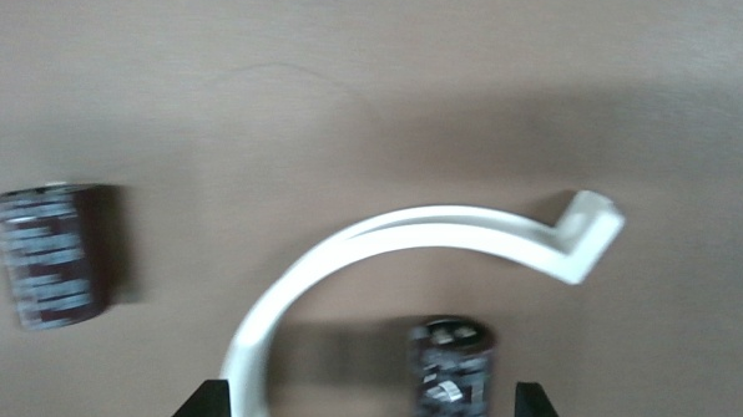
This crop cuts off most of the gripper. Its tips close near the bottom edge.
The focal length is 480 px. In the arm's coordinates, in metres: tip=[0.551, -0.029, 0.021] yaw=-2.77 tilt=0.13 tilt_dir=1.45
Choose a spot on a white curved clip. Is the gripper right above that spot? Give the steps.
White curved clip: at (412, 233)
Spot straight below the gripper: (381, 368)
Offset right in the image: about 0.014 m
Offset up in the image: about 0.061 m
Image right, in the arm's axes = (cos(yaw), sin(yaw)) = (cos(-2.77), sin(-2.77)) = (-0.932, -0.363)
Image up, in the arm's axes = (-sin(yaw), cos(yaw)) = (0.363, -0.932)
Move = offset right * image right + offset up * image up = 0.014 * (-0.932, -0.363) + 0.061 * (0.363, -0.932) = (0.009, -0.062) m
New position = tip + move = (0.551, -0.029) + (0.009, -0.062) = (0.560, -0.091) m
Length of the move = sqrt(0.009^2 + (-0.062)^2) = 0.063 m
Lined up (within 0.02 m)? 0.063 >= 0.02, so no
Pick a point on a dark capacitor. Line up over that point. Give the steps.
Dark capacitor: at (451, 408)
Spot straight below the gripper: (381, 368)
Offset right in the image: about 0.027 m
Offset up in the image: about -0.001 m
Image right, in the arm's axes = (cos(yaw), sin(yaw)) = (cos(-2.77), sin(-2.77)) = (-0.932, -0.363)
Image up, in the arm's axes = (-sin(yaw), cos(yaw)) = (0.363, -0.932)
Move = offset right * image right + offset up * image up = 0.027 * (-0.932, -0.363) + (-0.001) * (0.363, -0.932) = (-0.026, -0.009) m
New position = tip + move = (0.551, -0.029) + (-0.026, -0.009) = (0.525, -0.038) m
Length of the move = sqrt((-0.026)^2 + (-0.009)^2) = 0.028 m
Lined up to begin with (within 0.02 m)? 0.028 >= 0.02, so no
